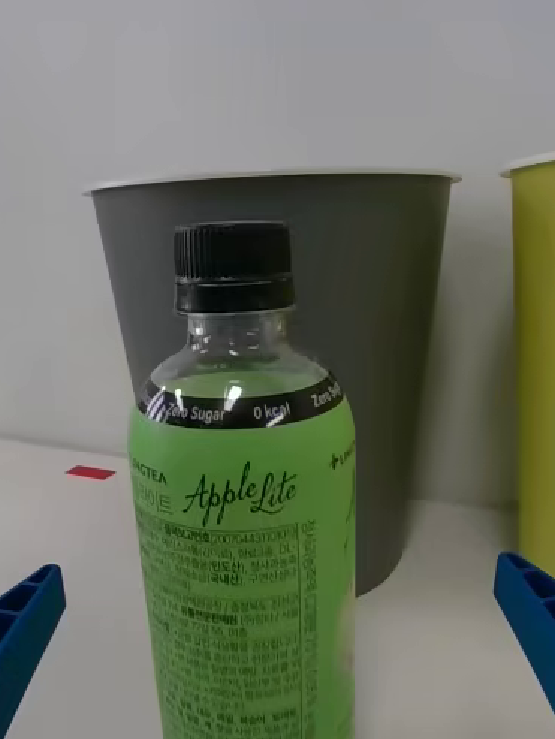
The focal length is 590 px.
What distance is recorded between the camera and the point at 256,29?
391 mm

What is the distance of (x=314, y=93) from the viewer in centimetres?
39.0

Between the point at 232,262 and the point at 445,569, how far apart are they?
0.942ft

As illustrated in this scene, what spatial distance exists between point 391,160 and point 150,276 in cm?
20.0

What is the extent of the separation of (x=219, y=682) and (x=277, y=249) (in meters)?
0.113

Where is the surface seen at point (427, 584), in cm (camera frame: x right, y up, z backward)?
(8.9, -12.8, -34.1)

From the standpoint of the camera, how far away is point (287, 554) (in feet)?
0.466

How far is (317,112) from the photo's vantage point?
0.393 metres

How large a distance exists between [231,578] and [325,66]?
1.133ft

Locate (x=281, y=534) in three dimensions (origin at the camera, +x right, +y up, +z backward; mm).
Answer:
(1, -40, -140)

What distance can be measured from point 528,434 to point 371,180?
148 mm

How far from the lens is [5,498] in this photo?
1.540 ft

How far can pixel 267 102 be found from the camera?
1.322 feet

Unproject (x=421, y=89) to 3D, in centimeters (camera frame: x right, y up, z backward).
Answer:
(8.8, 17.1, -36.7)

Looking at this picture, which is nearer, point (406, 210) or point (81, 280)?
point (406, 210)

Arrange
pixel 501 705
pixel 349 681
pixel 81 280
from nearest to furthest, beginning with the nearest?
pixel 349 681, pixel 501 705, pixel 81 280

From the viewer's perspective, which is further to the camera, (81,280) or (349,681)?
(81,280)

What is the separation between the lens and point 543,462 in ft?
0.915

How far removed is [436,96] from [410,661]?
0.323 metres

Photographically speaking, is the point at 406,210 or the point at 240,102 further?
the point at 240,102

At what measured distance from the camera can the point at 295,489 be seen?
0.139m

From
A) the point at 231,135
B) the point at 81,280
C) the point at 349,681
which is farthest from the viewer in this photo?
the point at 81,280

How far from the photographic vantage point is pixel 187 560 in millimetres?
143
